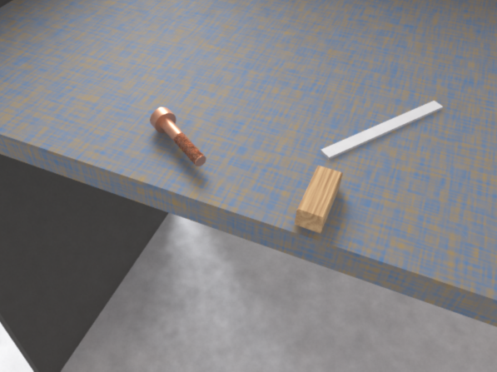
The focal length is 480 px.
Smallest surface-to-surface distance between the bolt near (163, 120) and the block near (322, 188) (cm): 9.4
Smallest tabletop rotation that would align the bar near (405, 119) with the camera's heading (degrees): 56
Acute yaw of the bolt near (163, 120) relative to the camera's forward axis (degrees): 38
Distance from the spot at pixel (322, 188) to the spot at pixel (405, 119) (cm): 15.0
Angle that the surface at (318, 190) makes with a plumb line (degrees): 90
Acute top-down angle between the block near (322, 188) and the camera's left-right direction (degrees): 67
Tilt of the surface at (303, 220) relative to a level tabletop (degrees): 90
